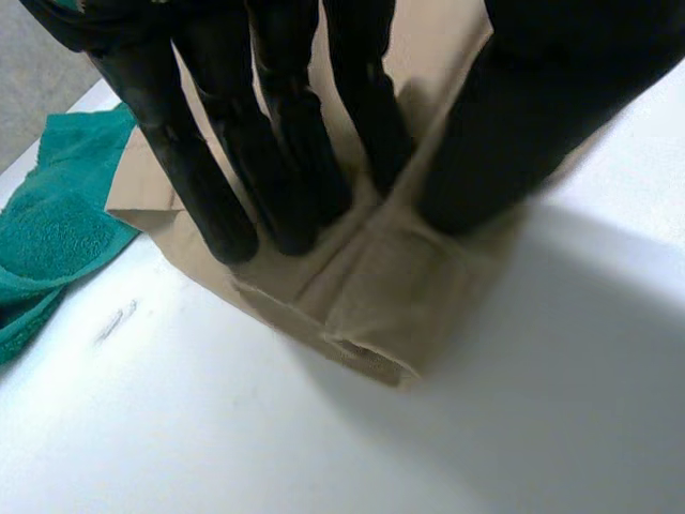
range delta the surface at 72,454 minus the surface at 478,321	45 mm.
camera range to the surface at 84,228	232 mm.
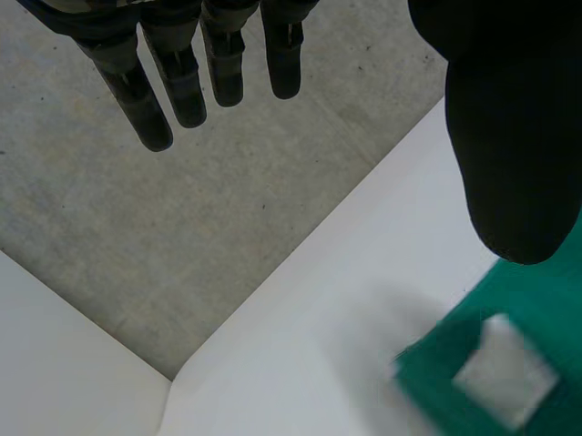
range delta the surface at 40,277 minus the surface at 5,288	86 mm.
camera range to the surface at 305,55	644 mm.
